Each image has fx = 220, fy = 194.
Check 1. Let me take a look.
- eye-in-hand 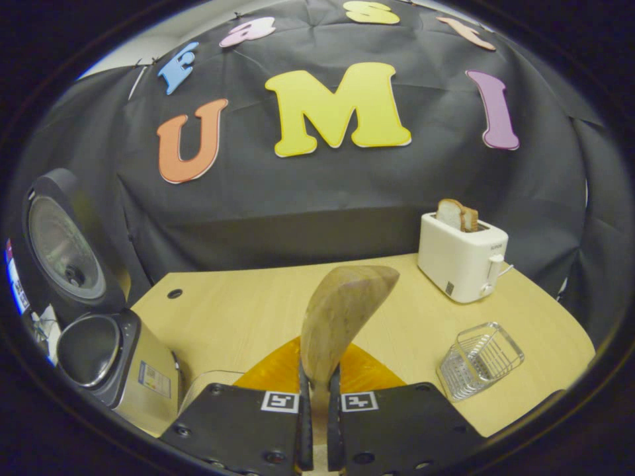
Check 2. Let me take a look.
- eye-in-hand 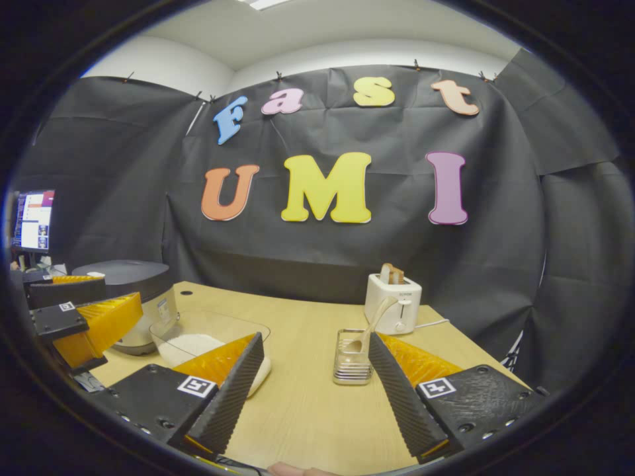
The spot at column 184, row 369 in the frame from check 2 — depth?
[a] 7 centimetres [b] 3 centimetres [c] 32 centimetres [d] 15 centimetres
a

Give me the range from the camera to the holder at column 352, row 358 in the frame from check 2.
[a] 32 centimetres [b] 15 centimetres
a

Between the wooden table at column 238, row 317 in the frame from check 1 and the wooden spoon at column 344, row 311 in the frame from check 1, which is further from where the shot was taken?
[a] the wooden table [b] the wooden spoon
a

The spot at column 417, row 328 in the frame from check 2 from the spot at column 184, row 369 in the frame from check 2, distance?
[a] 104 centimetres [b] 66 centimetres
b

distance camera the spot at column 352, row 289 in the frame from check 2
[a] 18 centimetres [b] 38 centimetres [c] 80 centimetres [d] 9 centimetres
c

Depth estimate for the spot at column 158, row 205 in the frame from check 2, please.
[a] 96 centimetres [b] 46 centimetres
a

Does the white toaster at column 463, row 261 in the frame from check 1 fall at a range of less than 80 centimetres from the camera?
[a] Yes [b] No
a

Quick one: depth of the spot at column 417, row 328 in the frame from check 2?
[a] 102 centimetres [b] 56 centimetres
b

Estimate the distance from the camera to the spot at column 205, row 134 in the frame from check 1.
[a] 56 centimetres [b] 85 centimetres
a

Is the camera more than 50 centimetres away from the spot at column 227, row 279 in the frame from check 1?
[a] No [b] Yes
b

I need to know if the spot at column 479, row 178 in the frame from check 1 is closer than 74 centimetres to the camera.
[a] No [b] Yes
b

